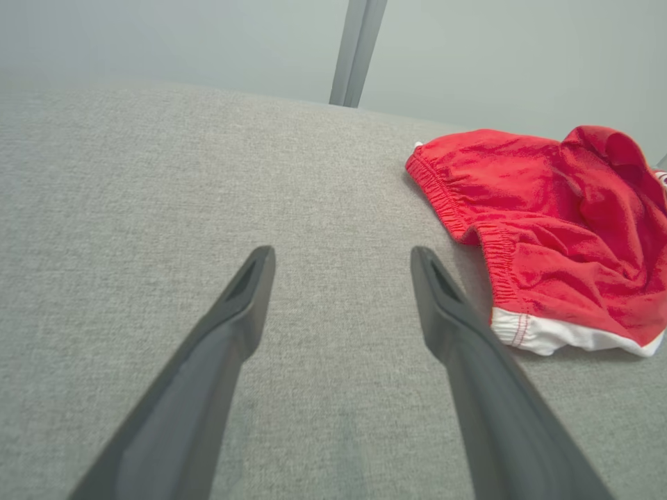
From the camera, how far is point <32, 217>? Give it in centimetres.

19.0 centimetres.

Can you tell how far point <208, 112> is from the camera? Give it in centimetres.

31.8 centimetres.

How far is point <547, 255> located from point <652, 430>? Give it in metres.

0.119 metres.

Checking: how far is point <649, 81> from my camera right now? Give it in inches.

30.4 inches.

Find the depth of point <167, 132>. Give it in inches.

10.9 inches.

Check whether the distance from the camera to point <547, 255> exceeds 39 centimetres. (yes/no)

No.

